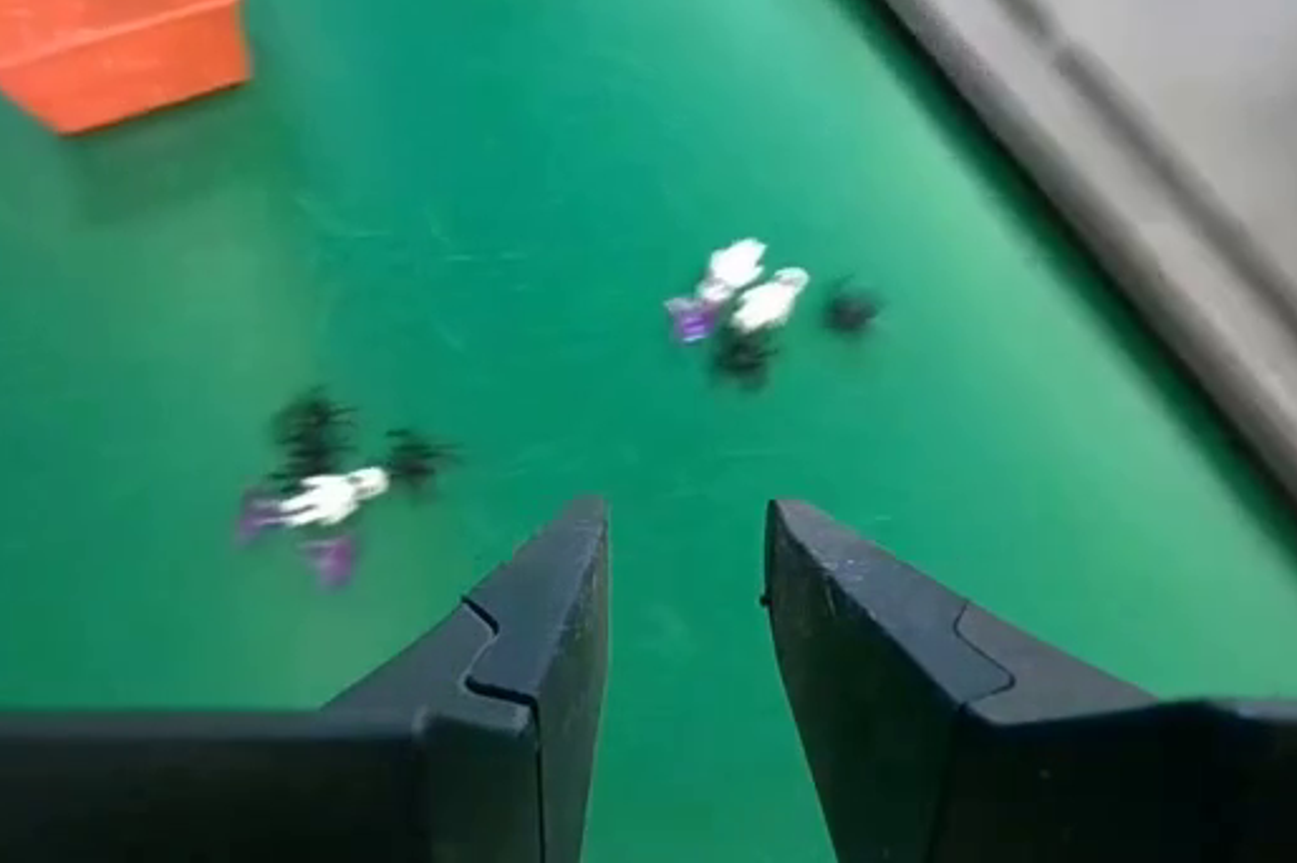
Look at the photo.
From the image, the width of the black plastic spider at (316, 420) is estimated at 3.0 centimeters.
